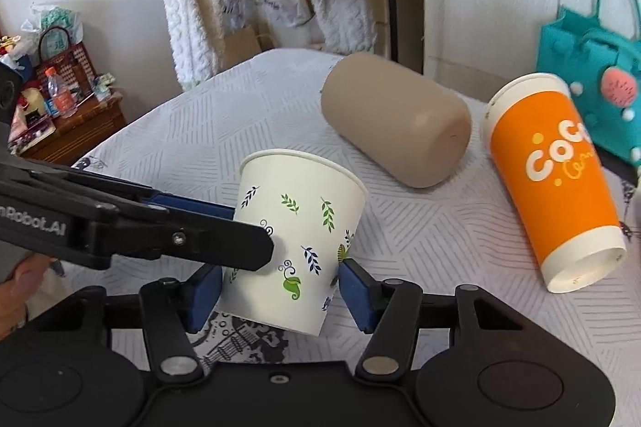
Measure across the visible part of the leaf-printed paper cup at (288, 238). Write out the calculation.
True size ≈ 7.2 cm
Edge pixels: (267, 325), (310, 153)
Apparent size = √((310 - 267)² + (325 - 153)²) = 177 px
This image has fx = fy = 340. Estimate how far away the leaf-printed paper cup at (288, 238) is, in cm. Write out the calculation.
Depth = focal length × true size / apparent size = 340 × 7.2 / 177 = 13.8 cm
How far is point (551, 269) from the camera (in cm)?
14.5
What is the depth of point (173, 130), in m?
0.36
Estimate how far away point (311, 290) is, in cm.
13.0
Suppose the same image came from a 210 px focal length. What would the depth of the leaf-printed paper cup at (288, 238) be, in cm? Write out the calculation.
Depth = focal length × true size / apparent size = 210 × 7.2 / 177 = 8.5 cm
